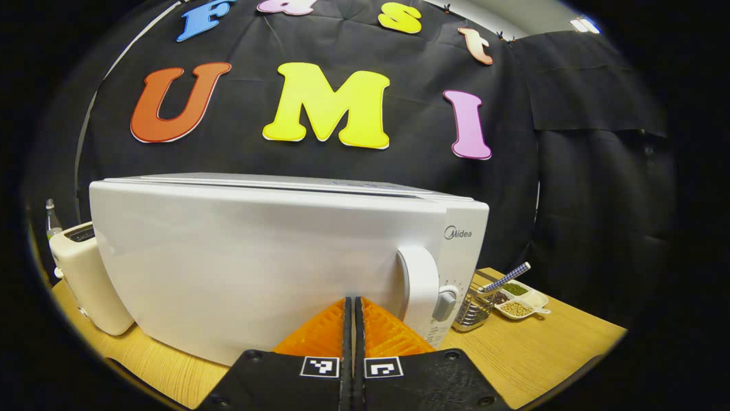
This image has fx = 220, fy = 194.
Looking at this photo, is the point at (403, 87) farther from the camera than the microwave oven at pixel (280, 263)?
yes

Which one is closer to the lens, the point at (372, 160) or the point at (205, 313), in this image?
the point at (205, 313)

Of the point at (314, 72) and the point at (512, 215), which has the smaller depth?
the point at (314, 72)

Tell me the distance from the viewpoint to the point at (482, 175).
about 62 cm

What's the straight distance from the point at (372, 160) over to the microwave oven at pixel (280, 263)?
about 45 cm

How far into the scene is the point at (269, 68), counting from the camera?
about 44 cm

